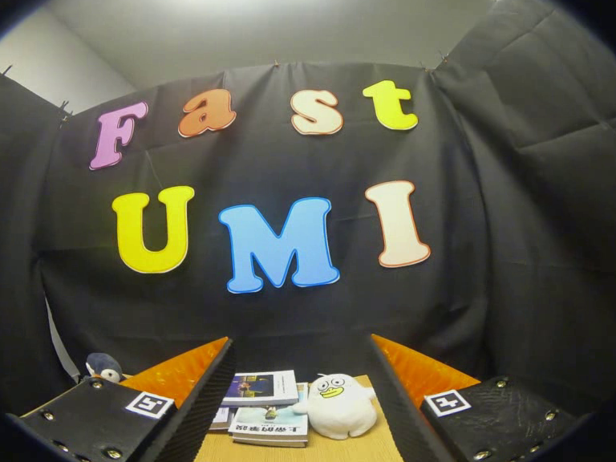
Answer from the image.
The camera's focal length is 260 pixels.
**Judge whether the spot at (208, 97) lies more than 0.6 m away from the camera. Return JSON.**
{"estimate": true}

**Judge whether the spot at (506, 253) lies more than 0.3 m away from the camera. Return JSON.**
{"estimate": true}

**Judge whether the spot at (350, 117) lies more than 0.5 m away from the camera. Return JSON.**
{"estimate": true}

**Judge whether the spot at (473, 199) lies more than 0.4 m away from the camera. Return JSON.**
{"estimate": true}

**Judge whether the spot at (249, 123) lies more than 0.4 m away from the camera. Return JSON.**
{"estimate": true}

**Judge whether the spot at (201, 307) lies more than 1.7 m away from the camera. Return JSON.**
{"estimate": false}

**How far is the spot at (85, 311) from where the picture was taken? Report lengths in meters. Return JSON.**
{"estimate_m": 0.766}

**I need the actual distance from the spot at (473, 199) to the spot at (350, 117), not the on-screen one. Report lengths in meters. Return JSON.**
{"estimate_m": 0.596}

